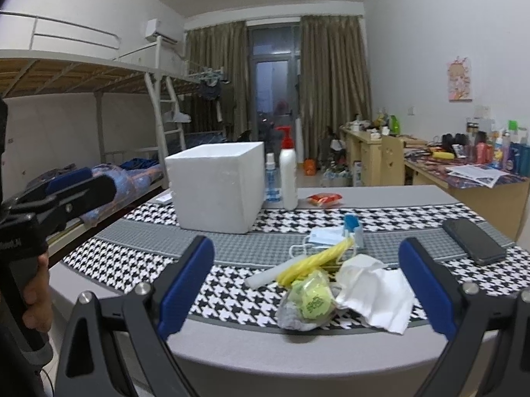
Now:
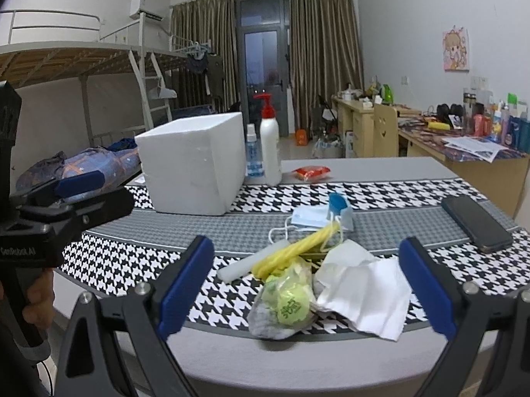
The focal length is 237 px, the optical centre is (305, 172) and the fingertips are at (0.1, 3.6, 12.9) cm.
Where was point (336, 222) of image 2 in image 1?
[350, 238]
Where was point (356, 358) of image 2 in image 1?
[368, 348]
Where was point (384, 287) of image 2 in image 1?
[391, 292]
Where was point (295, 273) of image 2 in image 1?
[318, 276]
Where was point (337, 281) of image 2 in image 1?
[352, 284]
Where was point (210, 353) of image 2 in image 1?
[239, 346]
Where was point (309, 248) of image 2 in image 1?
[327, 260]
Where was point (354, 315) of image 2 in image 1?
[366, 312]
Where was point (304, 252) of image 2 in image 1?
[322, 264]
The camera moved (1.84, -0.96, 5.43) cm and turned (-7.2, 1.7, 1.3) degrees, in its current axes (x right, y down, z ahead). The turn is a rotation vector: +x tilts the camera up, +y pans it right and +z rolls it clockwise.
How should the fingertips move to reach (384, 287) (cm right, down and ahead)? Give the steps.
In image 1: (391, 292)
Lens distortion: too large to triangulate
Estimated depth ≈ 24.0 cm
Right of the camera ≈ 9.1 cm
Down from the camera ≈ 13.3 cm
Offset = (right, down, depth) − fingertips = (9.1, 13.3, 24.0) − (0.1, 3.6, 12.9) = (9.0, 9.7, 11.1) cm
Between the fingers? no
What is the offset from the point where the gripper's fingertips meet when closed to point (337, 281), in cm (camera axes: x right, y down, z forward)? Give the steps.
In image 1: (352, 284)
Lens distortion: too large to triangulate
Estimated depth ≈ 22.0 cm
Right of the camera ≈ 3.2 cm
Down from the camera ≈ 11.0 cm
Offset = (right, down, depth) − fingertips = (3.2, 11.0, 22.0) − (0.1, 3.6, 12.9) = (3.1, 7.4, 9.1) cm
Between the fingers? no
